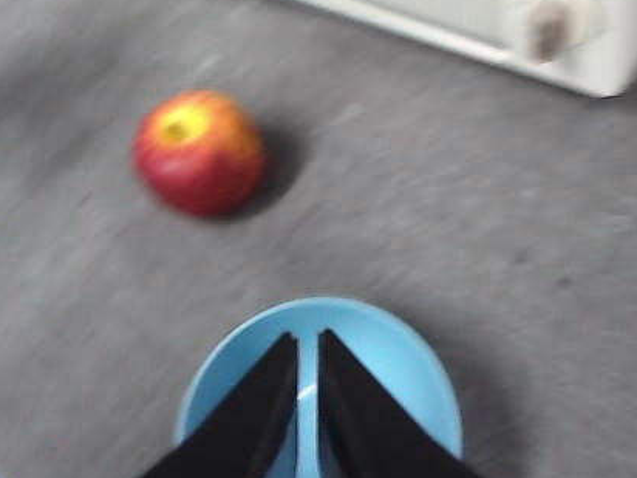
Operator: Determine whether the apple at pixel (x=201, y=150) is positioned to the right of the gripper in the frame. (Y/N)
Robot: N
Operator: How much more forward travel do the fingers need to be level with the apple at pixel (x=201, y=150)?
Robot: The approach-axis offset between the TCP and the apple at pixel (x=201, y=150) is 26.7 cm.
